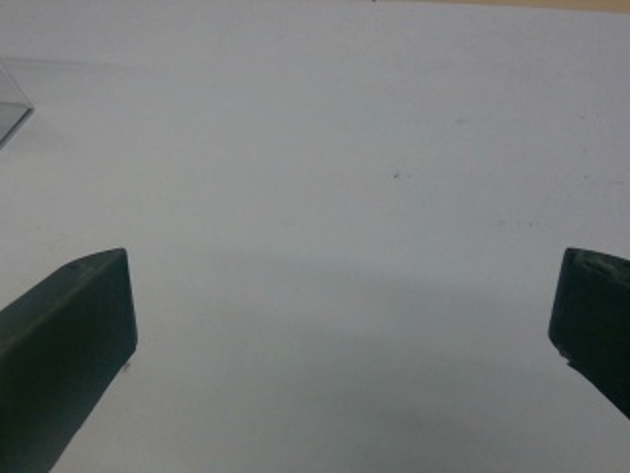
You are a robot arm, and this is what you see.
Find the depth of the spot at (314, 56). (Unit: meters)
Roughly 0.272 m.
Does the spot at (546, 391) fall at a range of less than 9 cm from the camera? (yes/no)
No.
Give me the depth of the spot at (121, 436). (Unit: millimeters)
146 mm from the camera.
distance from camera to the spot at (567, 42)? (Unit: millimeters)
I'd estimate 260 mm.
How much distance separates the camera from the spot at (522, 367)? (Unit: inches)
The depth is 6.0 in.
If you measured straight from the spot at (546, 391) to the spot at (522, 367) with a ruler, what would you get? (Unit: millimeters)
I get 10 mm.
